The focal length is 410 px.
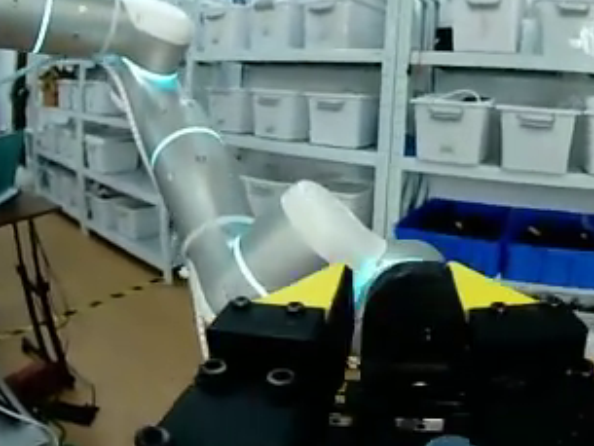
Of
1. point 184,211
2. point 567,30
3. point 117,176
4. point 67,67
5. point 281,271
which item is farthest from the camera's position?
point 67,67

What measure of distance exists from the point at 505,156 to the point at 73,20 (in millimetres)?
1330

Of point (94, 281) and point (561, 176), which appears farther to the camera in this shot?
point (94, 281)

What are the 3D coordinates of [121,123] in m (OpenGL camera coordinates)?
(-1.176, 0.566, -2.484)

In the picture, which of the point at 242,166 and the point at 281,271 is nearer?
the point at 281,271

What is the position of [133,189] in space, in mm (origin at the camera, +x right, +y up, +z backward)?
(-1078, 157, -2550)

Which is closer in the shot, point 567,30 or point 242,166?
point 567,30

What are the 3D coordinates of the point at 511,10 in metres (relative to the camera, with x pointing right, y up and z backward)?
(0.743, 0.736, -1.161)

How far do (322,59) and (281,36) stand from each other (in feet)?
0.855

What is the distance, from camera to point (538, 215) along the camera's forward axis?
1715 mm

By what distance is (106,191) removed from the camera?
10.040 ft

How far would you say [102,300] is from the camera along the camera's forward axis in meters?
2.190

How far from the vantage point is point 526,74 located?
5.017 ft

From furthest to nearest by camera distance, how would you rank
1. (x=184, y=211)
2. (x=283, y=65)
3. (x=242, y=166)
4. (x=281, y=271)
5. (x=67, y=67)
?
(x=67, y=67) → (x=242, y=166) → (x=283, y=65) → (x=184, y=211) → (x=281, y=271)

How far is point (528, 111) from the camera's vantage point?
1153mm

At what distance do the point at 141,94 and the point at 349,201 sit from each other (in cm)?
130.3

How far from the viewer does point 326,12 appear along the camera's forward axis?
5.208 ft

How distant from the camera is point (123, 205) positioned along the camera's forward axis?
2804mm

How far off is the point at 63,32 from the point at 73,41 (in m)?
0.021

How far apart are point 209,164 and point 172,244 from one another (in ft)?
7.208

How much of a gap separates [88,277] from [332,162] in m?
1.748

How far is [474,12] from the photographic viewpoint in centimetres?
123.4

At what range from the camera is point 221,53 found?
193.3 cm
